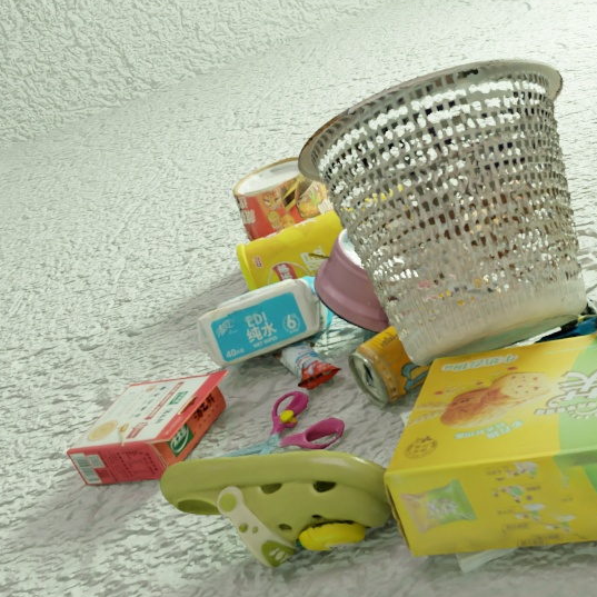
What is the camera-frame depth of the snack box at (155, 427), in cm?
96.3
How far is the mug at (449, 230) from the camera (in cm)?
111.0
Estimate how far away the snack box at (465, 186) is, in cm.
125.6
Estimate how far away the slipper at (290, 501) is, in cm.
75.1
